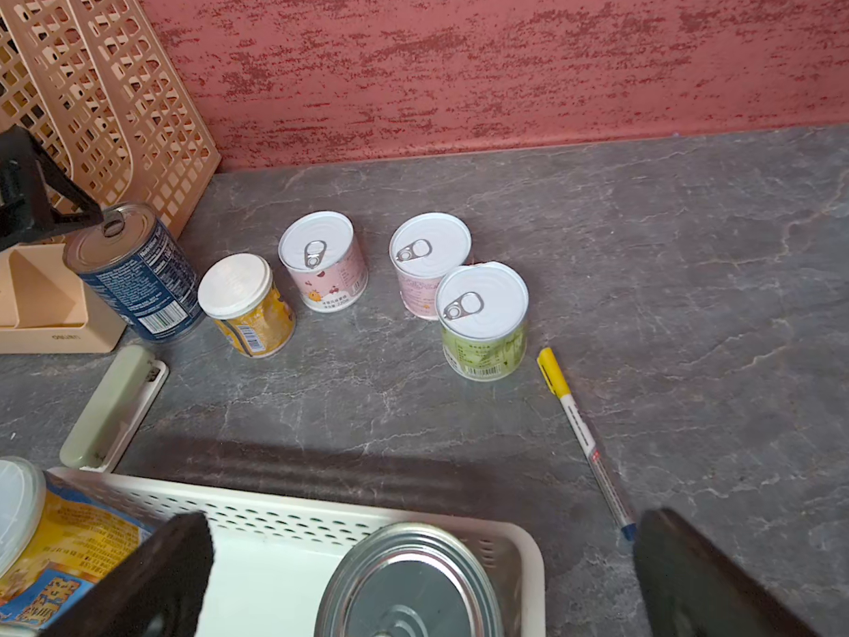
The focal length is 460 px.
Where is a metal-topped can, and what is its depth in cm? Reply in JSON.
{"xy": [407, 625], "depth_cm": 20.8}
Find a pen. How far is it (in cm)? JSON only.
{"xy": [608, 483], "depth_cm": 32.3}
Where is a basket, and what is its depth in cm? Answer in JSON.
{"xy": [284, 540], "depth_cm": 32.7}
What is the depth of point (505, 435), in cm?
36.5
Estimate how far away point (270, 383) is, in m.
0.430
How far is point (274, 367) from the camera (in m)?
0.442
